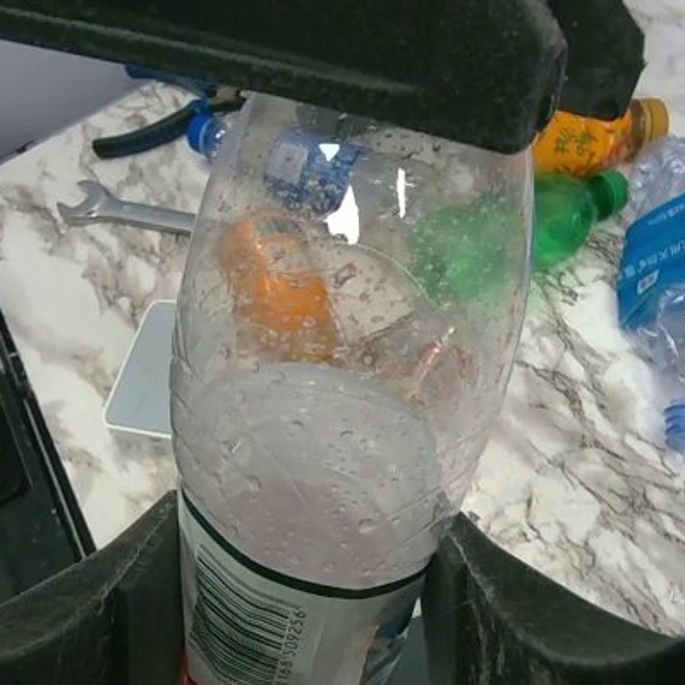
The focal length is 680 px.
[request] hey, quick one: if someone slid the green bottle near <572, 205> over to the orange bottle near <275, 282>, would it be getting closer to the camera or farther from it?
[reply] Closer.
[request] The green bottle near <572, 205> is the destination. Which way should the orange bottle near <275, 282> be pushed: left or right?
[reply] Right.
